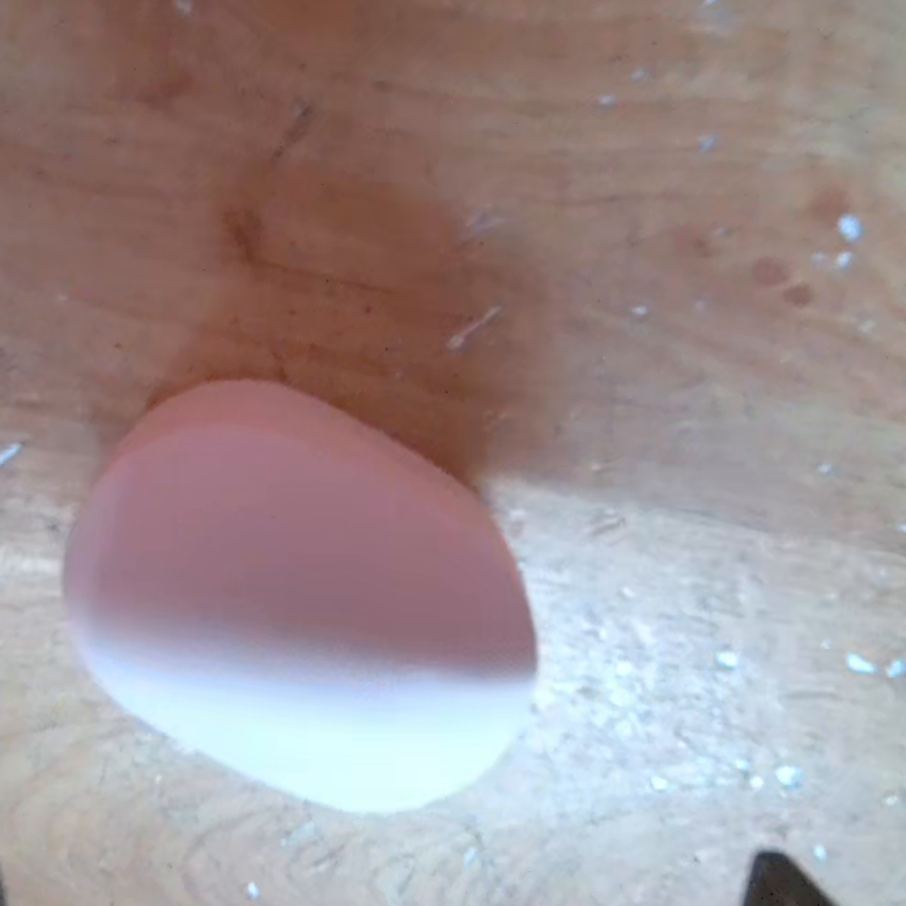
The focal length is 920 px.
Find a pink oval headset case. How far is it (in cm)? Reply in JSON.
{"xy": [301, 596], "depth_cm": 10.8}
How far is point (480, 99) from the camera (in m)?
0.117
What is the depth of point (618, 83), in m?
0.118
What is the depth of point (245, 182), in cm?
11.9
